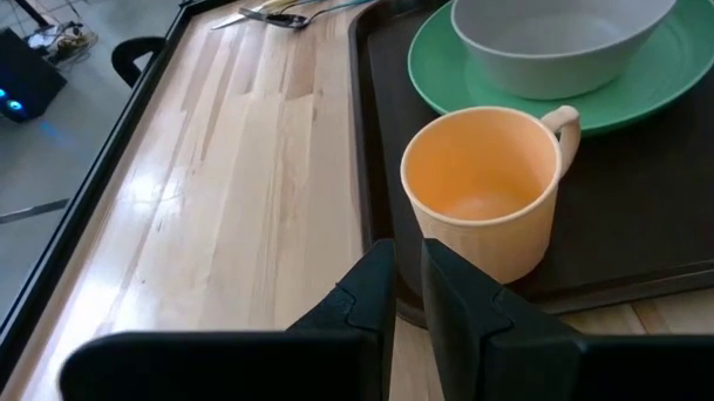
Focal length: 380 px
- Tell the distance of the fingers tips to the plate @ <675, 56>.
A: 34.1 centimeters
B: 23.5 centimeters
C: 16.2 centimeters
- A: 34.1 centimeters
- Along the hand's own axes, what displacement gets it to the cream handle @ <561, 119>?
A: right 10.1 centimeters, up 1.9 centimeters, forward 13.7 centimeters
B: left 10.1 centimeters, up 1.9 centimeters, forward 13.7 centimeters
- A: right 10.1 centimeters, up 1.9 centimeters, forward 13.7 centimeters
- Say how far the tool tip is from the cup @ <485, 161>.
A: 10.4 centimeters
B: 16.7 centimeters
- B: 16.7 centimeters
